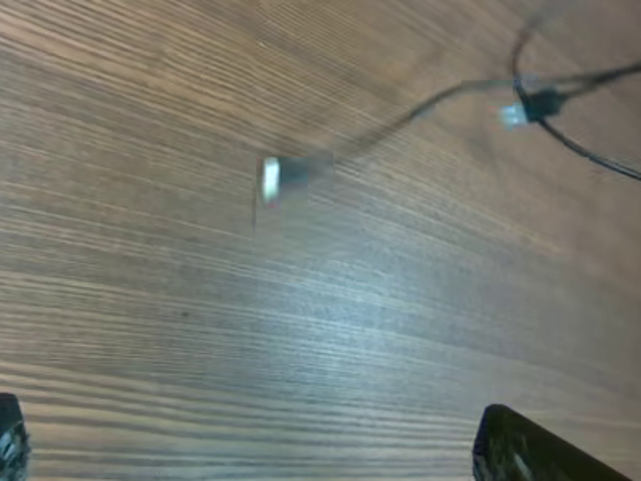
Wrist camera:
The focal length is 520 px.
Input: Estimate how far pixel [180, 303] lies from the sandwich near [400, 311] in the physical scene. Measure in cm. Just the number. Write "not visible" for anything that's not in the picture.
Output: not visible
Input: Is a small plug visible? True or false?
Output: True
